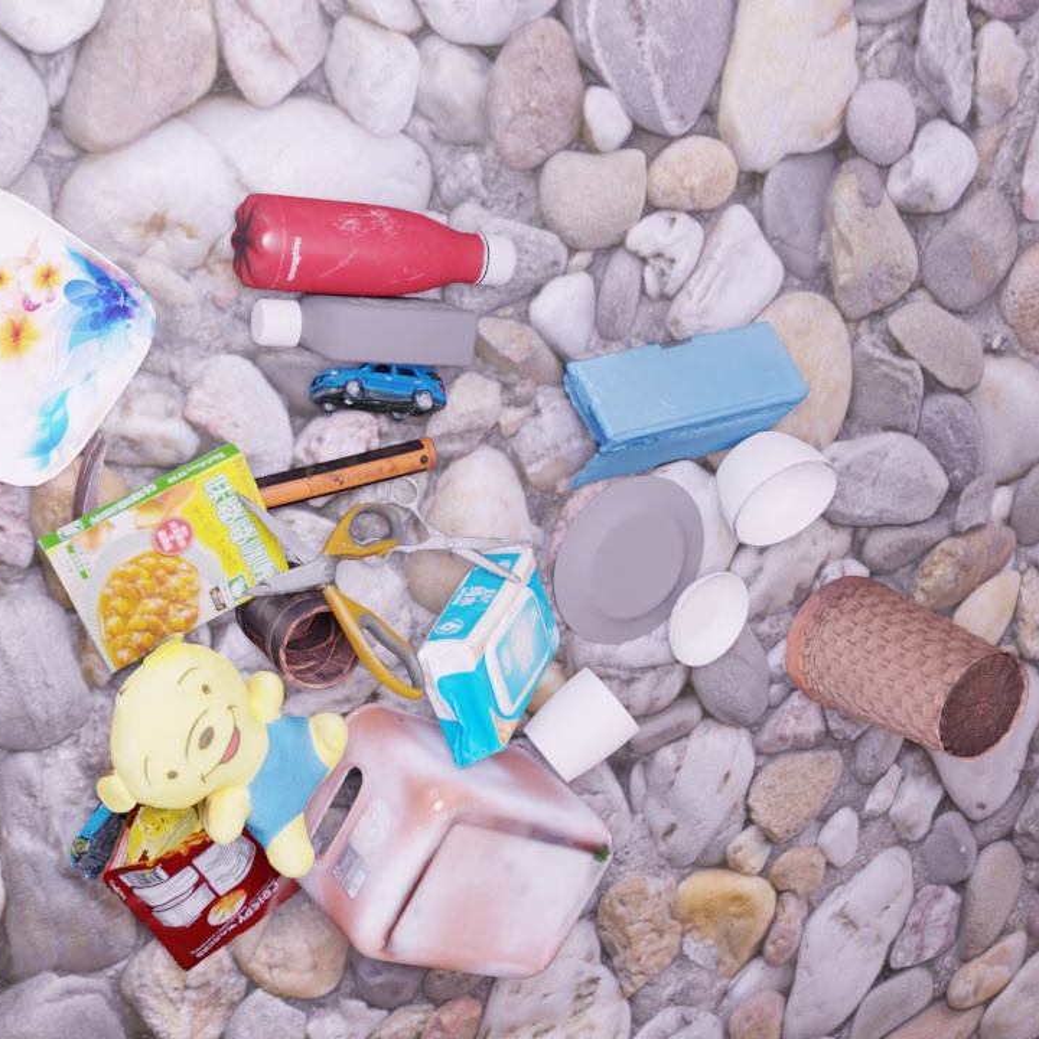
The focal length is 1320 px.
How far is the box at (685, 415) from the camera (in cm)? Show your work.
Opposite edges: (584, 422), (801, 374)
Actual span parallel to the image plane ≈ 21.3 cm
Apparent span = √((801 − 584)² + (422 − 374)²) = 222 px
Depth = focal length × actual span / apparent span = 1320 × 21.3 / 222 = 126.6 cm
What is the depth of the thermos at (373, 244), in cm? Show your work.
Opposite edges: (230, 239), (516, 262)
Actual span parallel to the image plane ≈ 23.1 cm
Apparent span = √((516 − 230)² + (262 − 239)²) = 287 px
Depth = focal length × actual span / apparent span = 1320 × 23.1 / 287 = 106.2 cm
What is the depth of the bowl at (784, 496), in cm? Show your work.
Opposite edges: (716, 483), (837, 483)
Actual span parallel to the image plane ≈ 11.9 cm
Apparent span = 837 − 716 = 121 px
Depth = focal length × actual span / apparent span = 1320 × 11.9 / 121 = 129.8 cm
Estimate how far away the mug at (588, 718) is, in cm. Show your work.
Opposite edges: (542, 756), (614, 695)
Actual span parallel to the image plane ≈ 9.4 cm
Apparent span = √((614 − 542)² + (756 − 695)²) = 94 px
Depth = focal length × actual span / apparent span = 1320 × 9.4 / 94 = 132.0 cm
